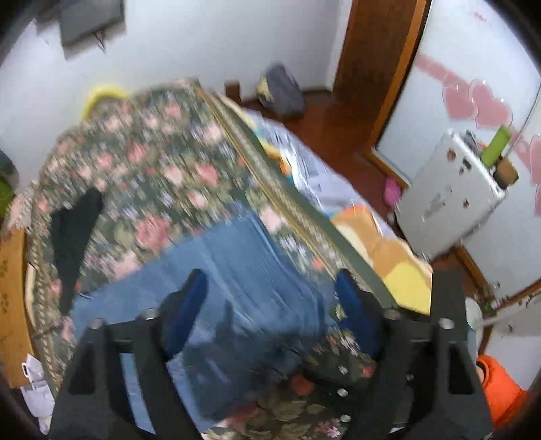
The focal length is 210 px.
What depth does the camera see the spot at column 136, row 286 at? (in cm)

21.4cm from the camera.

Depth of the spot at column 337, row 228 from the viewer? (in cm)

Close to 36.6cm.

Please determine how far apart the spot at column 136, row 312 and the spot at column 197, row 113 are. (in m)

Best guess: 0.507m.

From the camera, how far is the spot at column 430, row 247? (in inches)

Maybe 31.1in.

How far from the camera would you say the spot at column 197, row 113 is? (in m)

The depth is 0.498m.

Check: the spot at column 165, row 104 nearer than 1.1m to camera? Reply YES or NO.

YES

